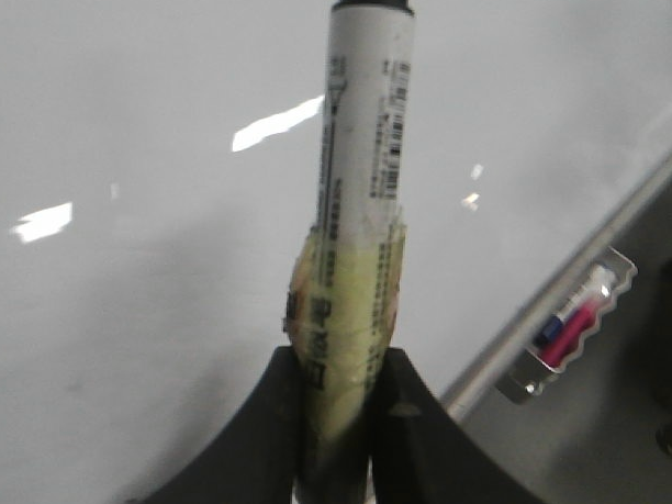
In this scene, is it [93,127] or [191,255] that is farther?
[191,255]

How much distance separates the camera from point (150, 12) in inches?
6.23

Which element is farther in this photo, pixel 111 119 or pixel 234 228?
pixel 234 228

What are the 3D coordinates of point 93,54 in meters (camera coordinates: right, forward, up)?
(-0.067, 0.151, 0.055)

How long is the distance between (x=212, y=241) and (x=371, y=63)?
0.349 feet

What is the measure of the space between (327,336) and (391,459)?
2.3cm

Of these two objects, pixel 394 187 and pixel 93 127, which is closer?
pixel 394 187

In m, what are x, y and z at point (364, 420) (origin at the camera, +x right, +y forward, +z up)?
(0.005, 0.102, -0.031)

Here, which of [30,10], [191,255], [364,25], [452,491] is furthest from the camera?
[191,255]

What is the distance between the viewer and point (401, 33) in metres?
0.091

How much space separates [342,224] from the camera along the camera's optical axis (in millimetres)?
95

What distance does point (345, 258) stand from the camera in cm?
9.5

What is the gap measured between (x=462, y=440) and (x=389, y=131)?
0.051 meters

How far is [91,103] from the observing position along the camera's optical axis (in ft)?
0.500

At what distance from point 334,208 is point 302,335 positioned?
0.025 metres

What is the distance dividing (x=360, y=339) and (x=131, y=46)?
11.4cm

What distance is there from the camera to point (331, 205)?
3.73 inches

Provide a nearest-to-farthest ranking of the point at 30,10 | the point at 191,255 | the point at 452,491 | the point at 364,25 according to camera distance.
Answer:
the point at 452,491 < the point at 364,25 < the point at 30,10 < the point at 191,255

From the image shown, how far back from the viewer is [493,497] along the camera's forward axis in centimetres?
6.7

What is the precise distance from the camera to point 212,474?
0.070 meters

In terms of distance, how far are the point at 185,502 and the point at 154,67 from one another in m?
0.133

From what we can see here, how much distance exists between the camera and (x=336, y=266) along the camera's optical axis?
0.096m

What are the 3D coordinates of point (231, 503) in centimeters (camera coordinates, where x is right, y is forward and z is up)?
(-1.2, 6.4, -2.9)
